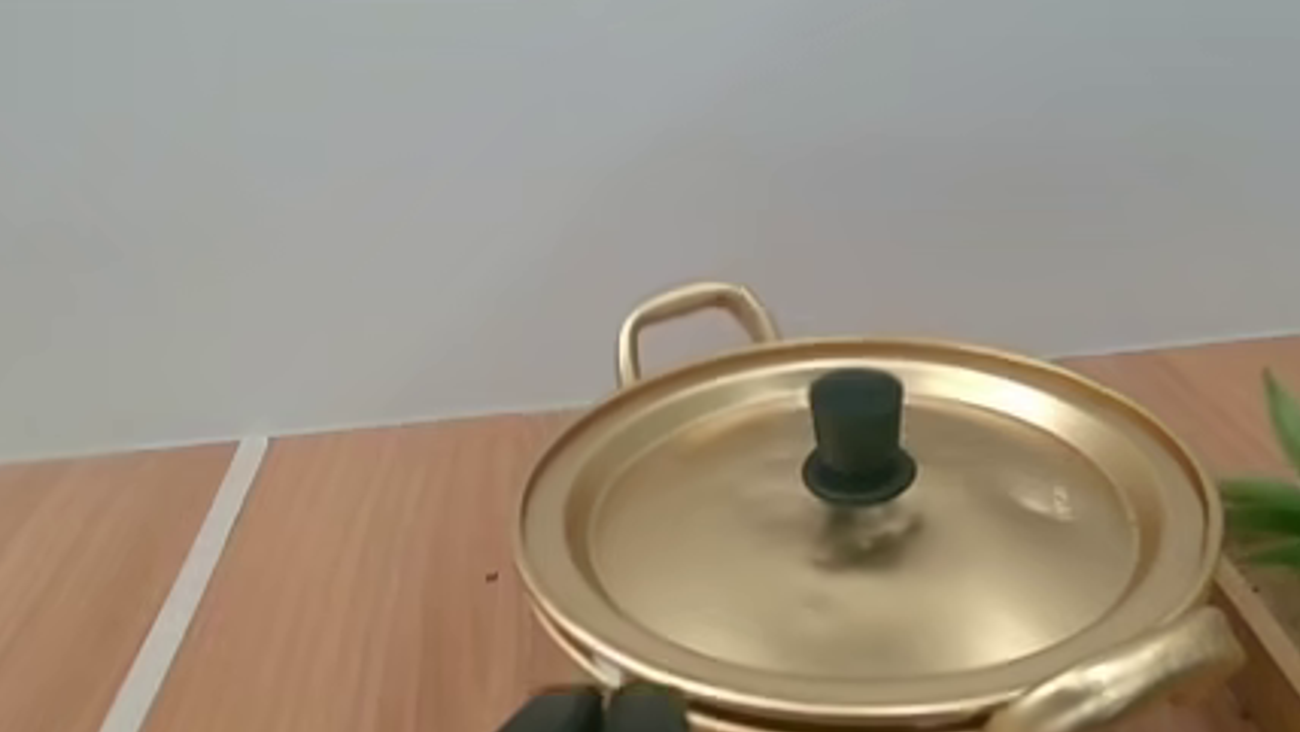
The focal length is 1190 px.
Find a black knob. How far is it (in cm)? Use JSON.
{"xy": [855, 466], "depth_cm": 28.2}
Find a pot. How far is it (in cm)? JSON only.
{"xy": [909, 566], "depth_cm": 26.5}
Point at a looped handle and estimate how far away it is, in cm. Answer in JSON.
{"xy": [678, 302], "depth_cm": 36.7}
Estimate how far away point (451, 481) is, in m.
0.455
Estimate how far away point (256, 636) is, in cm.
37.8
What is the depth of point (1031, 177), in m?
0.474
